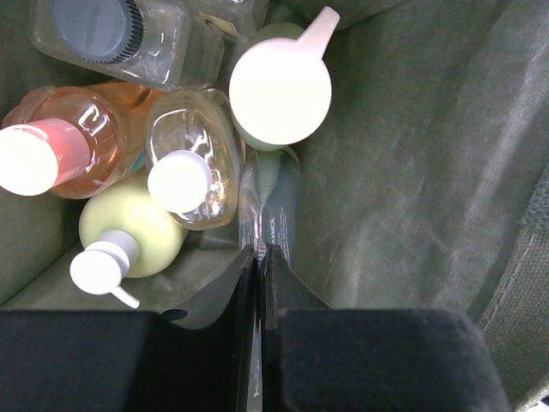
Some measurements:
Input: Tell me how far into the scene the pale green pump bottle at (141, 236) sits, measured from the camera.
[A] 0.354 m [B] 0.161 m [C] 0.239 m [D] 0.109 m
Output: C
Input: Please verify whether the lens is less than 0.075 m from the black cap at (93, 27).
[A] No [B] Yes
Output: A
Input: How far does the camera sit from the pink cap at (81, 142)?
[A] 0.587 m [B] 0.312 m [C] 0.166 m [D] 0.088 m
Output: C
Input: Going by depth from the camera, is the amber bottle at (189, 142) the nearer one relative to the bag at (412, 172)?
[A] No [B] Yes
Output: A
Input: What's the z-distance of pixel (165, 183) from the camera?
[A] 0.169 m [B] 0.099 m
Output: A
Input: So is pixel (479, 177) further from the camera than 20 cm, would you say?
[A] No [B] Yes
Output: A
